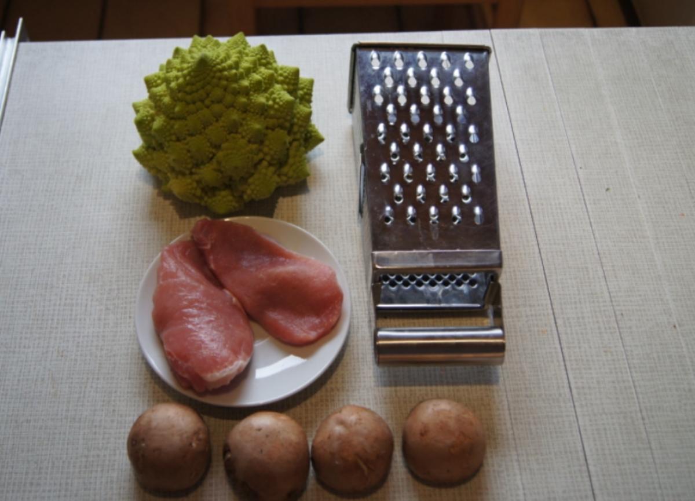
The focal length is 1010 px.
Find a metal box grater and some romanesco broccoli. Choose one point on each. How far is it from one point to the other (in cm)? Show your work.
Metal box grater: pixel (428, 201), depth ≈ 74.8 cm
Romanesco broccoli: pixel (226, 124), depth ≈ 75.5 cm
Difference across the image ≈ 16.2 cm
Depth difference = 75.5 − 74.8 = 0.7 cm
Distance = √(difference across the image² + depth difference²) = √(16.2² + 0.7²) = 16.2 cm
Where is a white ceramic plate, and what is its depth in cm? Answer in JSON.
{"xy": [268, 351], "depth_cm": 74.9}
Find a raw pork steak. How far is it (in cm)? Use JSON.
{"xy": [271, 281], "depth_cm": 75.8}
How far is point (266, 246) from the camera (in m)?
0.775
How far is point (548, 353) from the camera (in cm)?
77.2
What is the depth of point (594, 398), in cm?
75.6
